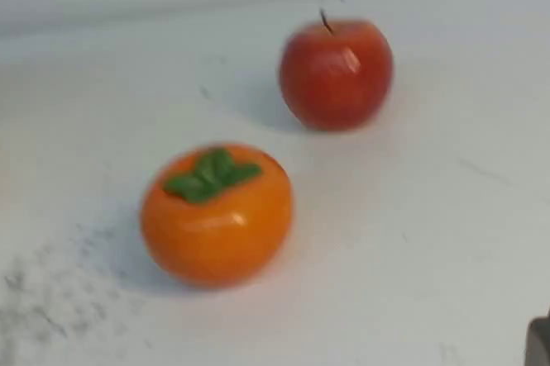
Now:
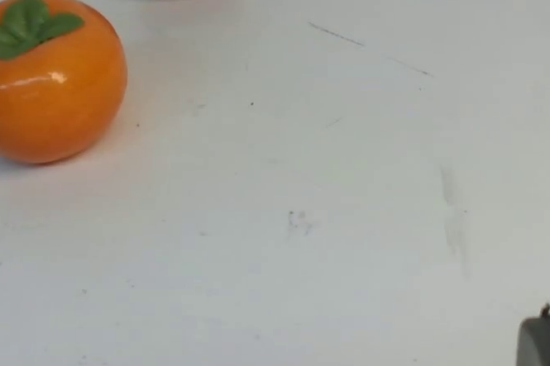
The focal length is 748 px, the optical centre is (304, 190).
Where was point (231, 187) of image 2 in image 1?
[388, 324]
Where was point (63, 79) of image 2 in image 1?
[243, 221]
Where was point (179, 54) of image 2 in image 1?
[338, 190]
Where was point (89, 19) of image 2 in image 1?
[266, 167]
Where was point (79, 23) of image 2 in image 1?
[259, 172]
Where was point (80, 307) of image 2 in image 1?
out of view
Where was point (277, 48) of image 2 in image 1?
[431, 187]
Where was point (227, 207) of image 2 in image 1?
[385, 344]
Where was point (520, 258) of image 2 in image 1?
out of view
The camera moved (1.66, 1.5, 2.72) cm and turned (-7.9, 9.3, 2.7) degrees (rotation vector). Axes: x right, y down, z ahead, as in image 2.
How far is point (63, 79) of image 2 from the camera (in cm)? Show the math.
In image 1: (243, 221)
Lens distortion: small
Without the rotation = (243, 221) rotated by (7.9, -9.3, -2.7) degrees = (117, 123)
Parallax in x = 117 − 63 = 54 px
Pixels from centre = 117 − 304 = -187 px
Depth = (focal length × move right − pixels from centre × move ahead) / parallax = (748 × 1.66 − (-187) × 2.72) / 54 = (1241.68 − (-508.64)) / 54 = 1750.32 / 54 = 32.4 cm
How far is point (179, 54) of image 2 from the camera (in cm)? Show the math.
In image 1: (338, 190)
Lens distortion: small
Without the rotation = (338, 190) rotated by (7.9, -9.3, -2.7) degrees = (213, 87)
Parallax in x = 213 − 179 = 34 px
Pixels from centre = 213 − 304 = -91 px
Depth = (focal length × move right − pixels from centre × move ahead) / parallax = (748 × 1.66 − (-91) × 2.72) / 34 = (1241.68 − (-247.52)) / 34 = 1489.2 / 34 = 43.8 cm
